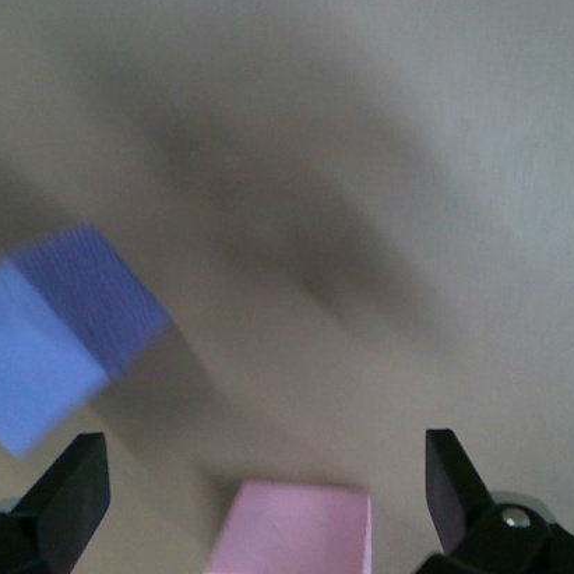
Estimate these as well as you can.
Along its own axes, the gripper should go toward the pink block at x=293, y=532 by 1cm to the right and 7cm down.
Pointing the fingers straight at the purple block at x=43, y=330 calls for a shift of 8cm to the left and 2cm up.
Along the gripper's pointing direction, the pink block at x=293, y=532 lies ahead of the fingertips by 6cm.
Along the gripper's pointing direction, the purple block at x=43, y=330 lies ahead of the fingertips by 4cm.
